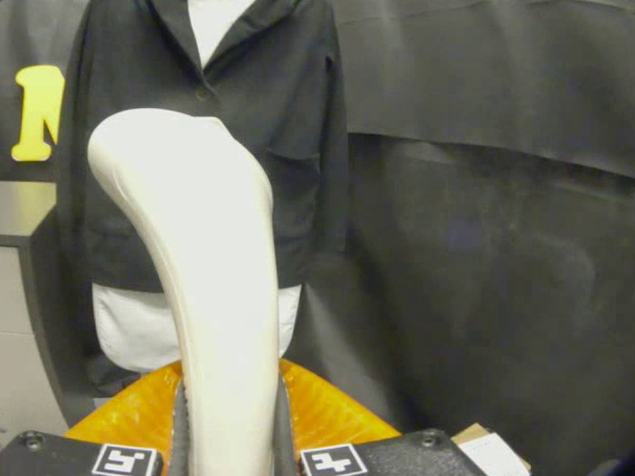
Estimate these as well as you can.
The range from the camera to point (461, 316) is 0.67 metres.
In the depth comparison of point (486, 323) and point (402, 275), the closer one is point (486, 323).
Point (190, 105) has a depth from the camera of 0.40 metres.
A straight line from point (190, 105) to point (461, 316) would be 0.68 metres long.
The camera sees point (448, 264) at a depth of 0.69 metres.
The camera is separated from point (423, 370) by 0.74 metres.
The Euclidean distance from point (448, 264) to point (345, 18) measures 0.81 metres.
